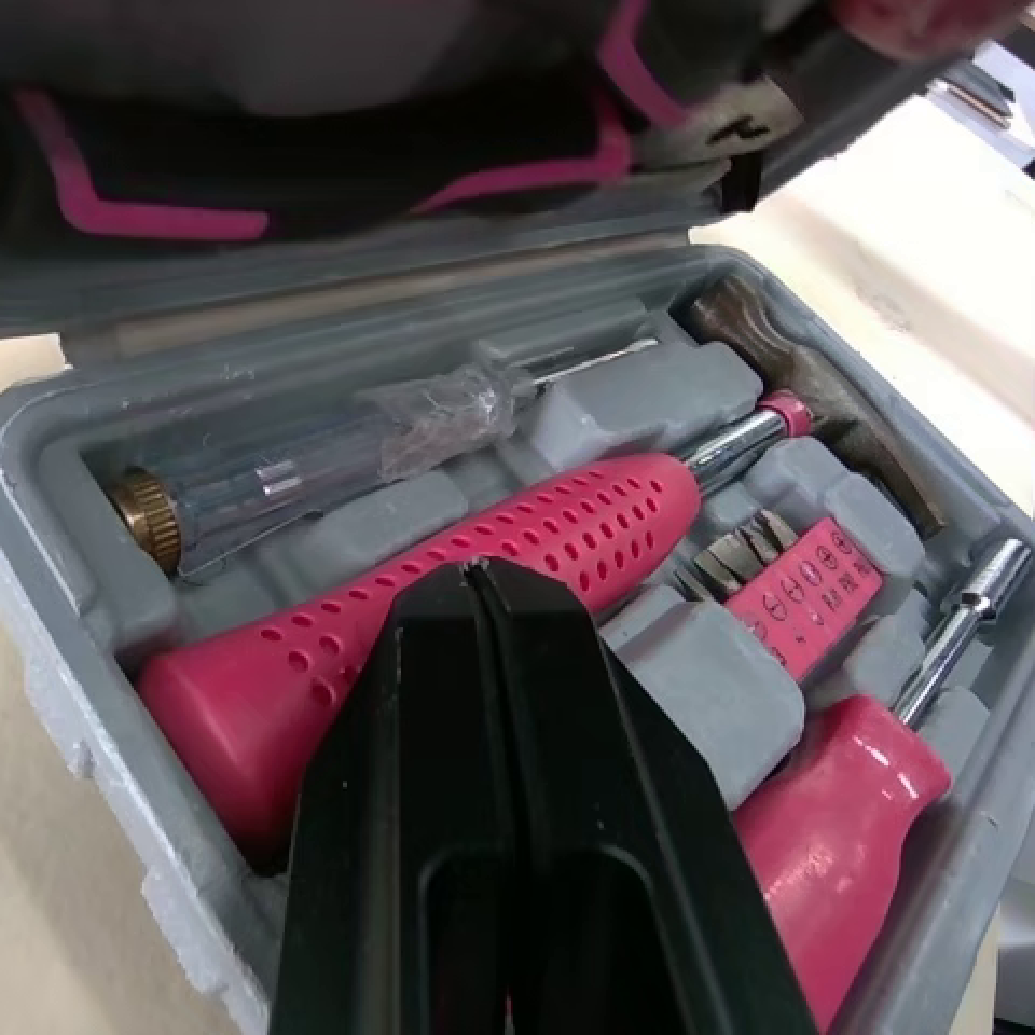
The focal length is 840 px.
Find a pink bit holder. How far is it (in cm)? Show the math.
Position in the image: (794, 589)
Endpoints: (775, 559), (846, 634)
Size in the image = sqrt((846 - 775)**2 + (634 - 559)**2) = 103 px
True size ~ 1.7 cm
Distance = focal length * true size / size in the image = 840 * 1.7 / 103 = 13.9 cm
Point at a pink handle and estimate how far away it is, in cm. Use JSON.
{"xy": [581, 531], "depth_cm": 12.4}
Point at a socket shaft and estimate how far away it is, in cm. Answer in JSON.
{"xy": [967, 626], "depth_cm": 15.5}
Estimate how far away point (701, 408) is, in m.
0.17
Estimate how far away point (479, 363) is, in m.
0.15
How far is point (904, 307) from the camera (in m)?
0.31
